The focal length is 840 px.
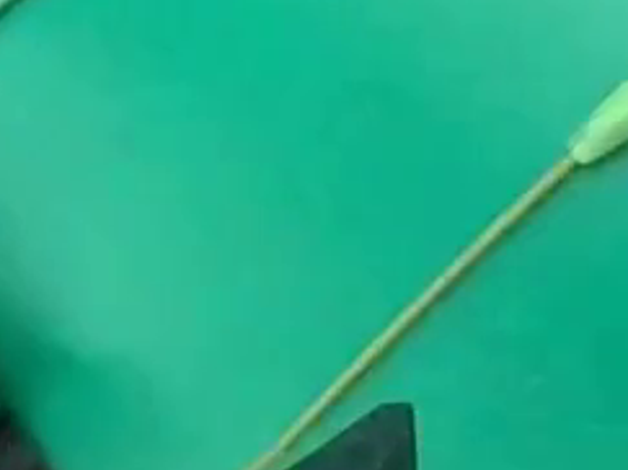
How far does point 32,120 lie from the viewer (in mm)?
359

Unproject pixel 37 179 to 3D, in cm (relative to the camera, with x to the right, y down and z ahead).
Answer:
(-10.4, -2.1, 35.8)

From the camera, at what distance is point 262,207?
0.308m

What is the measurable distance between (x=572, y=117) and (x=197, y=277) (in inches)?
5.83

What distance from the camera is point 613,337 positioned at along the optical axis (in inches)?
9.67

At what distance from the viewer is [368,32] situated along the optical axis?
0.288 m

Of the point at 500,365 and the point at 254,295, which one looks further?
the point at 254,295

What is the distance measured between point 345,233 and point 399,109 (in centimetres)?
4.6

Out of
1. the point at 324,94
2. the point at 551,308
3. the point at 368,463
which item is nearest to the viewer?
the point at 368,463

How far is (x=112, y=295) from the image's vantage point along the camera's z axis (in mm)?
340

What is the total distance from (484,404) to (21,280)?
0.196 m

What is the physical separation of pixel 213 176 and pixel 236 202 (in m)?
0.013

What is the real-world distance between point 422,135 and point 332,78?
3.9cm

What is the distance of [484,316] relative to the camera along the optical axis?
0.874 feet

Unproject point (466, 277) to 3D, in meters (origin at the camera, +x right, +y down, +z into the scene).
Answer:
(0.050, 0.014, 0.270)

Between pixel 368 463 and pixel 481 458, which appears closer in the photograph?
pixel 368 463

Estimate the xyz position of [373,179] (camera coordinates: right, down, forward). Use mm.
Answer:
(21, -19, 287)

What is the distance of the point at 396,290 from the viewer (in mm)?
282

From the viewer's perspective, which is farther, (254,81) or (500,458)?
(254,81)

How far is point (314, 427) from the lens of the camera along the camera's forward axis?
29.8cm

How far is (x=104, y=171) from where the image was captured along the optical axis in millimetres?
342

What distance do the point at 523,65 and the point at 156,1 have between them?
0.466 ft

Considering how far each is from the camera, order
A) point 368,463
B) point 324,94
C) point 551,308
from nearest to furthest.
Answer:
point 368,463
point 551,308
point 324,94
